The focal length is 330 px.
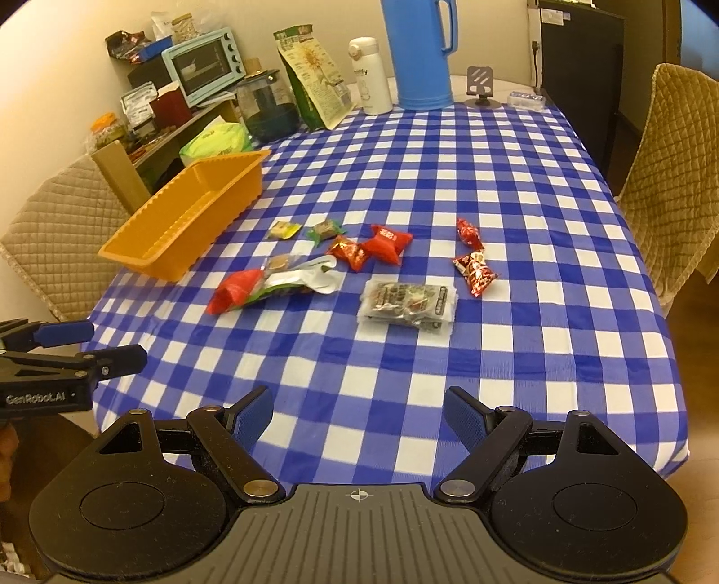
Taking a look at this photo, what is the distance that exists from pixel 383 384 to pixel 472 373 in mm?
74

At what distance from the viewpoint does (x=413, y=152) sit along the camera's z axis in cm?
50.7

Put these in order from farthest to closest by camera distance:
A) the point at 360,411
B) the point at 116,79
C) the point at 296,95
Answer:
the point at 116,79 > the point at 296,95 > the point at 360,411

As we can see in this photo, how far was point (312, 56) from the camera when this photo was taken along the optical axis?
606mm

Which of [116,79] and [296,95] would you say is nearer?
[296,95]

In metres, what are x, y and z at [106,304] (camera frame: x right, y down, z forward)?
(-0.412, -0.012, 0.442)

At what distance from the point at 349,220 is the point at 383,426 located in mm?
264

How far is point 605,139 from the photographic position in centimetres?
81.3

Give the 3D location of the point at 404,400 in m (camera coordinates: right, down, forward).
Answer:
(0.037, 0.071, 0.259)

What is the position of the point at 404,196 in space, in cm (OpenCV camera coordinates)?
(6.2, -15.2, 42.8)

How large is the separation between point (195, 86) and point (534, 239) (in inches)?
55.48

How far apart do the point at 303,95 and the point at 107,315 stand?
0.56 metres

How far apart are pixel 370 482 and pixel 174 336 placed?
0.28 m

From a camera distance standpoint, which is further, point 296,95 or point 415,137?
point 296,95

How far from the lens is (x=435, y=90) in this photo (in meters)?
0.60

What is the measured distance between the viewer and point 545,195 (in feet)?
1.25

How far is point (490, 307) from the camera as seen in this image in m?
0.29

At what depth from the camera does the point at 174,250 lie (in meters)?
0.38

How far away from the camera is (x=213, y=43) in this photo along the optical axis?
3.352ft

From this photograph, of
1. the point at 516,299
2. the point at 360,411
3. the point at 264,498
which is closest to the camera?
the point at 264,498

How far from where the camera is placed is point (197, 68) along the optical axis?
3.376 feet

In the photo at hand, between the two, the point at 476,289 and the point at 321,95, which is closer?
the point at 476,289

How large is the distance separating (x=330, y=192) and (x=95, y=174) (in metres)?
0.90
